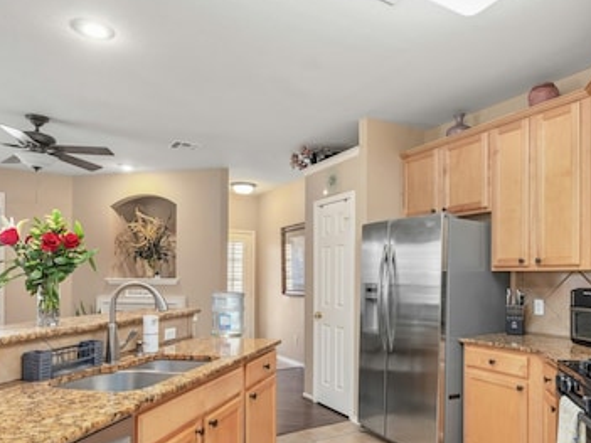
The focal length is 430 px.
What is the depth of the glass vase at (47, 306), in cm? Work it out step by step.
Opposite edges: (48, 285), (48, 327)
Physical span ≈ 20.7 cm
Span in pixels = 327 - 285 = 42 px
Depth = focal length × physical span / span in pixels = 430 × 20.7 / 42 = 211.9 cm
